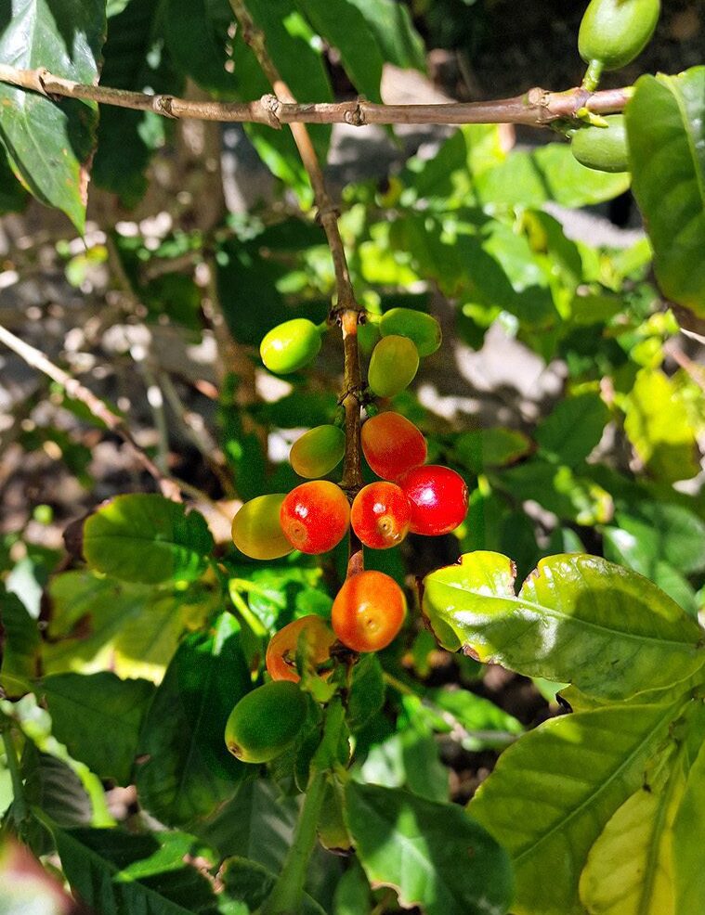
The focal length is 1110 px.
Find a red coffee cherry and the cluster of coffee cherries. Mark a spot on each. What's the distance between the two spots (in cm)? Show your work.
Red coffee cherry: at (368, 611), depth ≈ 19.4 cm
Cluster of coffee cherries: at (369, 509), depth ≈ 20.0 cm
Difference across the image ≈ 1.8 cm
Depth difference = 20.0 - 19.4 = 0.6 cm
Straight-line distance = sqrt(difference across the image^2 + depth difference^2) = sqrt(1.8^2 + 0.6^2) = 1.9 cm
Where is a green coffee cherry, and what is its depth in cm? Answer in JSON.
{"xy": [266, 721], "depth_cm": 19.7}
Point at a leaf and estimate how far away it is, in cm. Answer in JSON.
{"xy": [194, 728], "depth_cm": 25.3}
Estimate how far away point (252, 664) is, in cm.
25.6
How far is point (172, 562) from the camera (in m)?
0.26
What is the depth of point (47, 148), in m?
0.23
